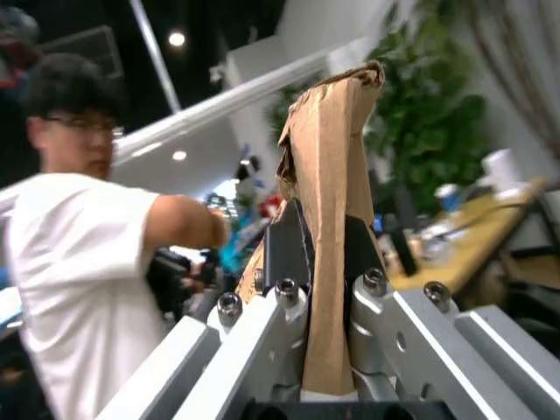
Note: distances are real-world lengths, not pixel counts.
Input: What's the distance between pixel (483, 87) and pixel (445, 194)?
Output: 4.0 feet
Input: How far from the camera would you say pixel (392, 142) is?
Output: 8.0 feet
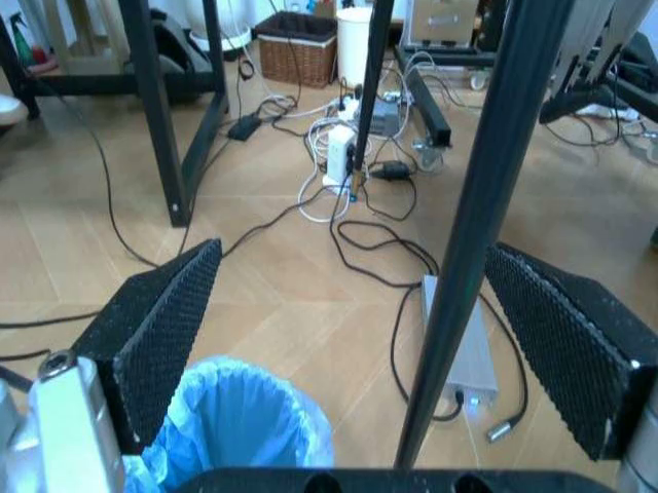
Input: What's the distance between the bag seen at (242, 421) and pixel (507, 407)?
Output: 1.8 feet
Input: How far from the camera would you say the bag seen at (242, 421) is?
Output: 1.6 feet
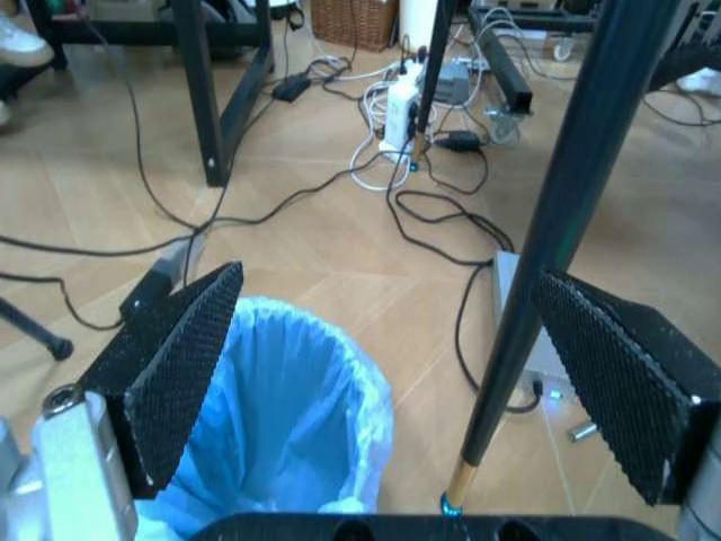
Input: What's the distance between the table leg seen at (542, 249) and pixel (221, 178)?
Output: 2.9 feet
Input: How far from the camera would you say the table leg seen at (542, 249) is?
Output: 1.1 feet
